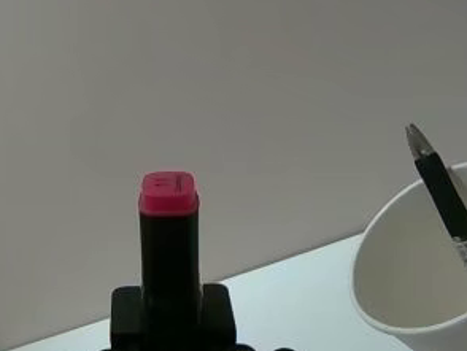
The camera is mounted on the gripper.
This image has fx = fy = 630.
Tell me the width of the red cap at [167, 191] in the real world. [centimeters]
1.3 cm
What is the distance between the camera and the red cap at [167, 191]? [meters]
0.151 m
